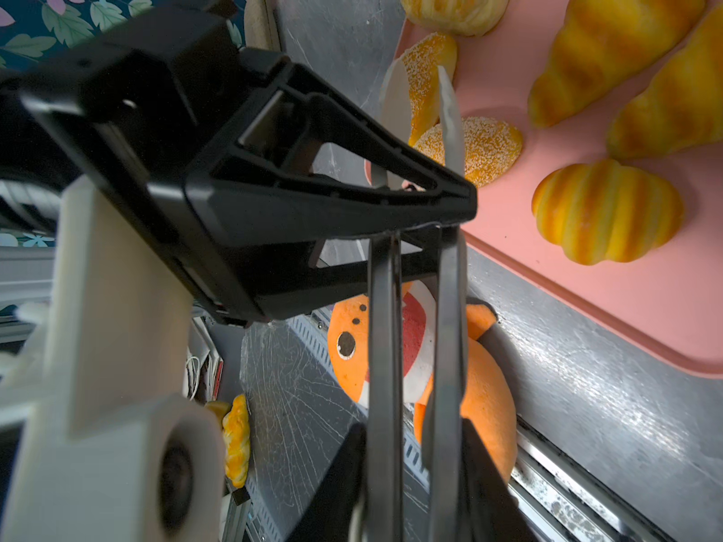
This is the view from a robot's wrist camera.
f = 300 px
**Question:** is the point at 631,457 closer than 40 cm to the camera
**Answer:** Yes

**Question:** what depth is the point at 190,32 at
(Unit: centimetres) Tell me briefly.
**Answer:** Somewhere near 9.3 cm.

**Question:** Which is nearer to us in this shot, the point at 584,380 or the point at 691,223? Answer in a sentence.
**Answer:** That's the point at 691,223.

**Question:** Depth reading at the point at 648,340, in centimetres? Answer in a sentence.
**Answer:** The depth is 18.8 cm.

